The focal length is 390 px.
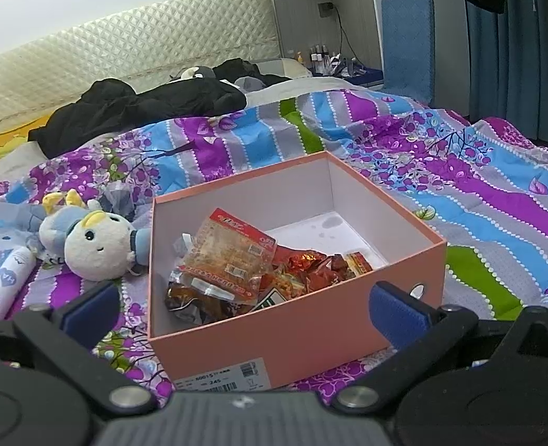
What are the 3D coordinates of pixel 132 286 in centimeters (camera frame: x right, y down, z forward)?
(-23.0, 10.7, 60.2)

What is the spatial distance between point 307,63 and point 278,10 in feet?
1.201

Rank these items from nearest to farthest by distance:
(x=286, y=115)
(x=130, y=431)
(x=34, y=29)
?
(x=130, y=431), (x=286, y=115), (x=34, y=29)

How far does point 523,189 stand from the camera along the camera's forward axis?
2.099ft

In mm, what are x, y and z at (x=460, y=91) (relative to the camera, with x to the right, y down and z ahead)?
(1225, -819, 2211)

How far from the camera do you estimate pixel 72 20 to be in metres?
1.729

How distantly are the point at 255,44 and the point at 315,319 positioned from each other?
2021 mm

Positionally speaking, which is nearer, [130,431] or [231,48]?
[130,431]

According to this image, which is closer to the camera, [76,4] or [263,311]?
[263,311]

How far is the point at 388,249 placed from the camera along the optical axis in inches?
20.62

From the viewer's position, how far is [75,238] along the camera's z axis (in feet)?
1.936

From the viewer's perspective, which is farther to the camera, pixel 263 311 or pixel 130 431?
pixel 263 311

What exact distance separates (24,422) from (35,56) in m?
2.248

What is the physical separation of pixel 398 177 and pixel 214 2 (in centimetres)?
168.9

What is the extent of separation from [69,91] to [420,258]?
205.1 cm

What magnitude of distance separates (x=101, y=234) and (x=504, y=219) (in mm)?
663

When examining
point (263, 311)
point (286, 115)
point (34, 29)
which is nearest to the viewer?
point (263, 311)

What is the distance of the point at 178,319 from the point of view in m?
0.482

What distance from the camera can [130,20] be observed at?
70.54 inches

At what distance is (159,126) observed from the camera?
92.1 cm

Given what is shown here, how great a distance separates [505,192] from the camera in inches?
24.88

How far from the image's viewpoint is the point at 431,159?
76.0 centimetres

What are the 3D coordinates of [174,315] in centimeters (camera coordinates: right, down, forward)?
(-12.5, 11.9, 47.4)
